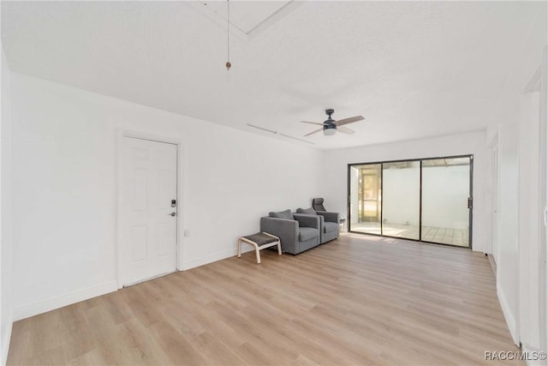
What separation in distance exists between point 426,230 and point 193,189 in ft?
18.0

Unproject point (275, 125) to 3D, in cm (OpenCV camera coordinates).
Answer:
(2, -108, 426)

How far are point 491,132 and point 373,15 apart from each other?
363 centimetres

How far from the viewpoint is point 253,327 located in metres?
2.15

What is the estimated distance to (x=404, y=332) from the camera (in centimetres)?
207

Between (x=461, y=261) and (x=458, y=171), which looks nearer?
(x=461, y=261)

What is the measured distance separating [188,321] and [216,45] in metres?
2.57

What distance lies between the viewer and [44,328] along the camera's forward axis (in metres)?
2.13

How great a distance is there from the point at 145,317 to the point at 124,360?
58cm

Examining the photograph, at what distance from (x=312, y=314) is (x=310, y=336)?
0.36m

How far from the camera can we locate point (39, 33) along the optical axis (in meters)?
1.73

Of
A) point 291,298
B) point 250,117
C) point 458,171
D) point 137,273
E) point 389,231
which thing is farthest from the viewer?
point 389,231

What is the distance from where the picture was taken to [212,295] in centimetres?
278

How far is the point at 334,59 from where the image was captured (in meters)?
2.08

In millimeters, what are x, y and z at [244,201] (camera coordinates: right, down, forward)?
(-604, 385, 4637)

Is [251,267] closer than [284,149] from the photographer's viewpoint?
Yes

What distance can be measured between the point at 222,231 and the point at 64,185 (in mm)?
2318

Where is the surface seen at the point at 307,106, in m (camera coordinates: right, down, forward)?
(0.49, -1.10, 3.28)

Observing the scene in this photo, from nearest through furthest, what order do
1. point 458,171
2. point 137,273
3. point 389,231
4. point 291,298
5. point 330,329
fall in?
point 330,329 → point 291,298 → point 137,273 → point 458,171 → point 389,231

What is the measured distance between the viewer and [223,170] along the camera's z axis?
167 inches

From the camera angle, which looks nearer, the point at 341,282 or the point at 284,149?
the point at 341,282

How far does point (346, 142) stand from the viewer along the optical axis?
5.84 metres

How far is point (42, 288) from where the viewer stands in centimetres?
241
